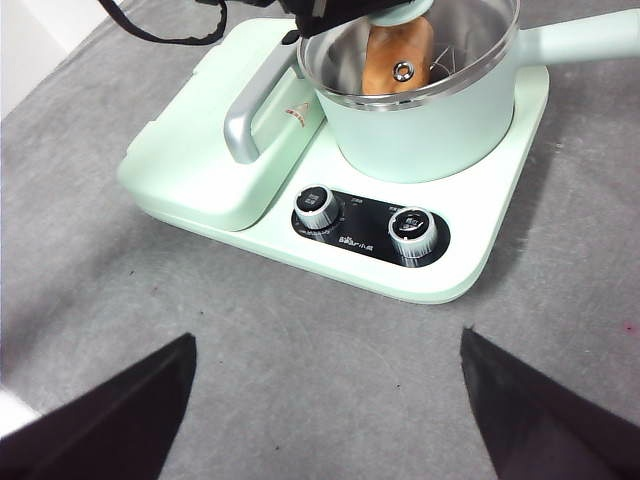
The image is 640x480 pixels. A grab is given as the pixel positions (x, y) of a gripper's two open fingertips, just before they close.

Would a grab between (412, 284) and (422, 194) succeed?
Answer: No

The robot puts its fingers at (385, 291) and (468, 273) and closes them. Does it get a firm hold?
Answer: No

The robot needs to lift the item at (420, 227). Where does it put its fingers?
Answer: [[379, 245], [450, 227]]

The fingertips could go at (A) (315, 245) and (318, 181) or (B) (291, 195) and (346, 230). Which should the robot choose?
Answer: B

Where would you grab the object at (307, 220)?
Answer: [[296, 186], [341, 240]]

